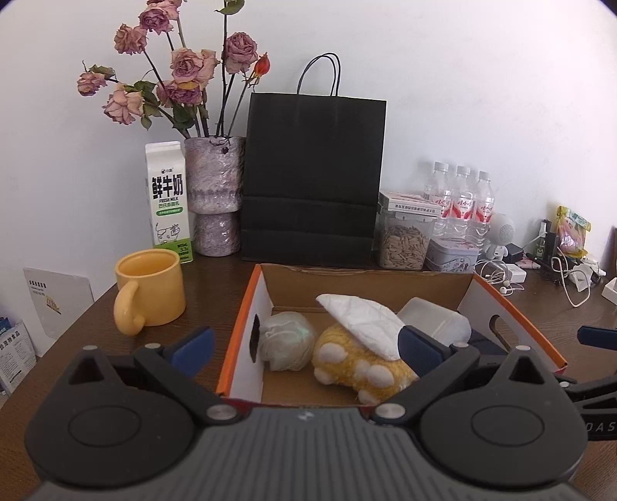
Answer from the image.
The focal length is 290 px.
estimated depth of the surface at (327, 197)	52 cm
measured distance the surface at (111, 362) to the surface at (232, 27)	69 cm
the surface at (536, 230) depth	64 cm
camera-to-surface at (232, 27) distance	48 cm
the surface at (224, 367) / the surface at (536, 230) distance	88 cm
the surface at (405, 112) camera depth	55 cm
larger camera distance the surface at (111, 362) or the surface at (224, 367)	the surface at (224, 367)
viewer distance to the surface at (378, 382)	22 cm
